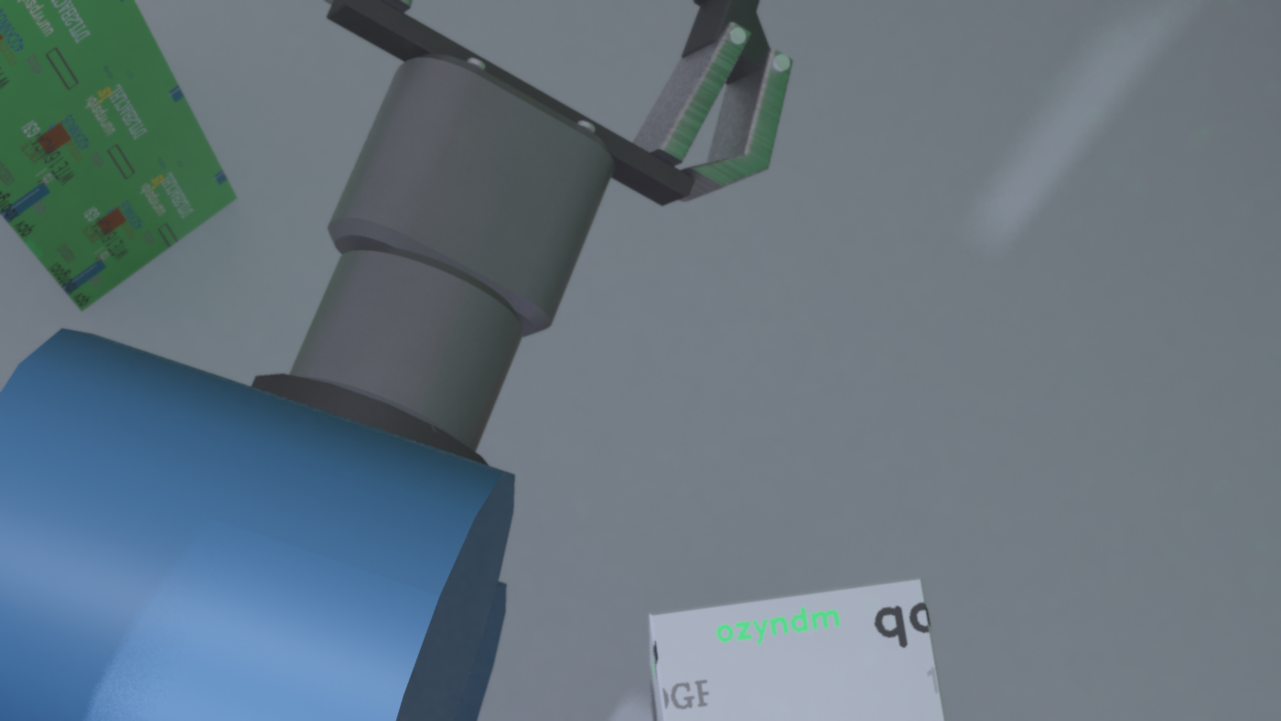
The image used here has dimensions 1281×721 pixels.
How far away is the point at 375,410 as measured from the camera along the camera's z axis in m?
0.56

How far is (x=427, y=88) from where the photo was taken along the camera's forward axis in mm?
601

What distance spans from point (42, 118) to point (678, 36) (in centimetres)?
25.6

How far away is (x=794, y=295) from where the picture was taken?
838mm

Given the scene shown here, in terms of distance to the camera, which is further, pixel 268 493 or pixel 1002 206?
pixel 1002 206

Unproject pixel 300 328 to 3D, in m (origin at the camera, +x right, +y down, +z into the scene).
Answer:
(-0.120, -0.011, 0.836)

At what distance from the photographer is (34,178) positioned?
0.73m

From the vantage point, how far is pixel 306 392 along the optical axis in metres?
0.57

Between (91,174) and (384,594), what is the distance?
1.176 feet

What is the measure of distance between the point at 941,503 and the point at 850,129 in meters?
0.14

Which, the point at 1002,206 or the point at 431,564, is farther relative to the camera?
the point at 1002,206

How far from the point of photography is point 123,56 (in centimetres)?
70.5

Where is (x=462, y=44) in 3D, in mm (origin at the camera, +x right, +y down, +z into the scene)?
(-65, -116, 864)

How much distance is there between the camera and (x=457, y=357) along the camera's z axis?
0.58 metres

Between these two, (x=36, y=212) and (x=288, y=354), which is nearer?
(x=36, y=212)

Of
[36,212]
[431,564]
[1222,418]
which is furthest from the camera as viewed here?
[1222,418]

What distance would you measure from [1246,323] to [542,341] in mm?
249

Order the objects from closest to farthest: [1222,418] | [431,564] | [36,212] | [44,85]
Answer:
1. [431,564]
2. [44,85]
3. [36,212]
4. [1222,418]

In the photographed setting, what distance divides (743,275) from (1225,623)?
205mm

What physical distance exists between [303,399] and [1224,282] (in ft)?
1.30

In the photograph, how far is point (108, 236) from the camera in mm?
801

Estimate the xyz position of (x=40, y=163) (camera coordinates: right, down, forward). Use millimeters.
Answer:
(-184, -61, 725)

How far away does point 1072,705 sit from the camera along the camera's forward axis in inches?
31.45
